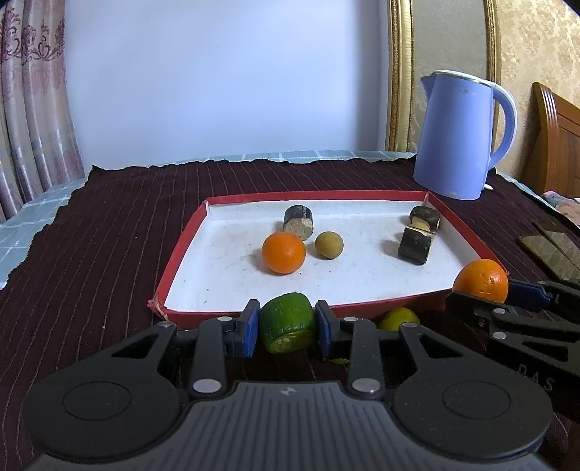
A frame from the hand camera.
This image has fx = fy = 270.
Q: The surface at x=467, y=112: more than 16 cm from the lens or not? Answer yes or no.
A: yes
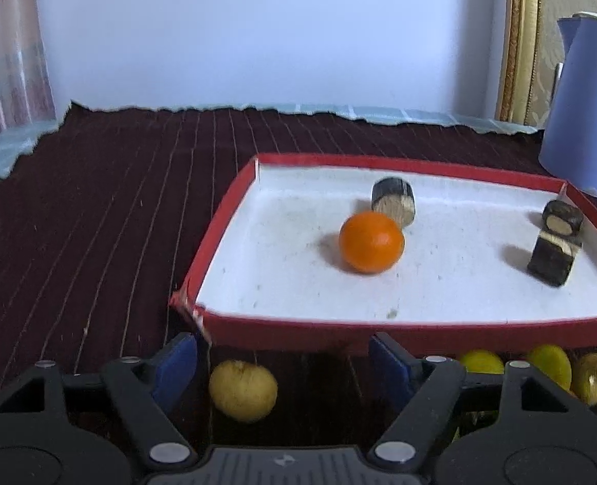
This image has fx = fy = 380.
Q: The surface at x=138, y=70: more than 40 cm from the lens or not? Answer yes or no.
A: yes
